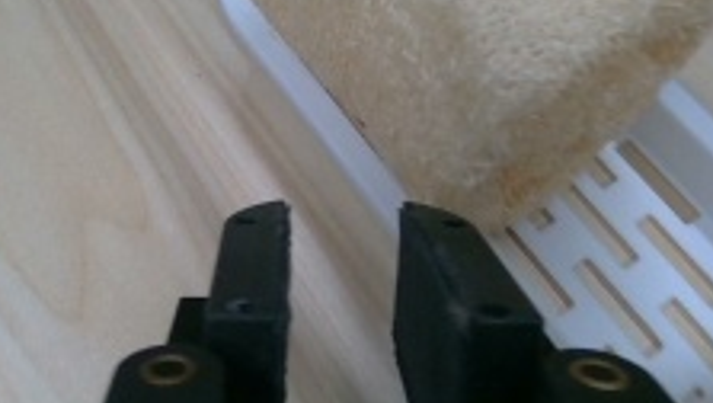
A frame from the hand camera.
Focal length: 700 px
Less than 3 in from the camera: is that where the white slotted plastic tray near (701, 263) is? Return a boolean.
False
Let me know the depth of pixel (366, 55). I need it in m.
About 0.130 m from the camera.
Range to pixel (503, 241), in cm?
Roughly 15.2 cm from the viewpoint.
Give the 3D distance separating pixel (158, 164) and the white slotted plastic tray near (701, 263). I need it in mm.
It comes to 118 mm.
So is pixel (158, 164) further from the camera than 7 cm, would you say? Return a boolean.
True
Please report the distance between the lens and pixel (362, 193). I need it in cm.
Looks like 15.5 cm.
